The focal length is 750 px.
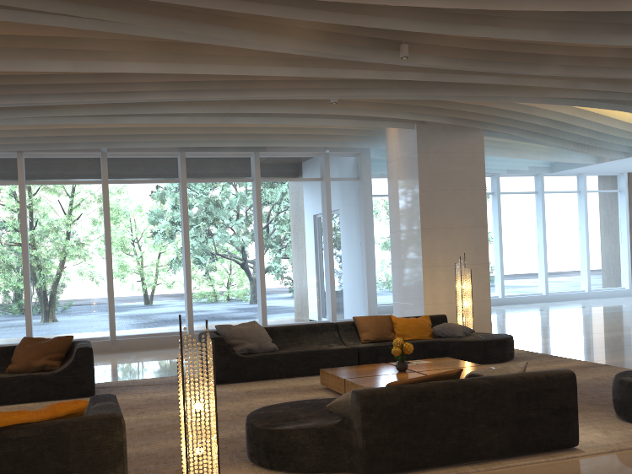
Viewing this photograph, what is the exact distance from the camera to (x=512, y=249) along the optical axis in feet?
66.8

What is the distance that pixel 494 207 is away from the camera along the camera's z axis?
20.1 m

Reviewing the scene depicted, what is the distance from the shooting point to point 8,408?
310 inches

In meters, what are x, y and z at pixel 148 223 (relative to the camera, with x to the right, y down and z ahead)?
(-3.04, -0.25, 13.55)

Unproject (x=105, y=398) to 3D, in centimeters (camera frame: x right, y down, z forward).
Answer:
(-142, 108, 496)

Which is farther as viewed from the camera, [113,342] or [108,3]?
[113,342]

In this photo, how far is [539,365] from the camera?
9229mm

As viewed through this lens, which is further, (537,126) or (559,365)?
(537,126)

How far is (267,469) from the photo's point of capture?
16.8 feet

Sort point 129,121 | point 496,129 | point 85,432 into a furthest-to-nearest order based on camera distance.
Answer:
point 496,129 > point 129,121 > point 85,432

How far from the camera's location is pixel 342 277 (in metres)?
14.7

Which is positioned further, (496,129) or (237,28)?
(496,129)

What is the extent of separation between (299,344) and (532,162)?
12.5 m

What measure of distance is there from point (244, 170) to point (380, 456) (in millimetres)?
9886

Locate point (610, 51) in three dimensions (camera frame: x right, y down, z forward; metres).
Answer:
(3.45, -2.18, 8.92)

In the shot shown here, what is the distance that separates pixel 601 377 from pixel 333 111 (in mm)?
5062

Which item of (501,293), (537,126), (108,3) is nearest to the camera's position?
(108,3)

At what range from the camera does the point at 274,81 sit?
30.5 ft

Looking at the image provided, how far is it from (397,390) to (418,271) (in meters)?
7.62

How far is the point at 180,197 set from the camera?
45.1 ft

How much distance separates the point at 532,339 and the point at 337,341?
3.89m

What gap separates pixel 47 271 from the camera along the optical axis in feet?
42.6

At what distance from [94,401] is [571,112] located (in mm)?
11119
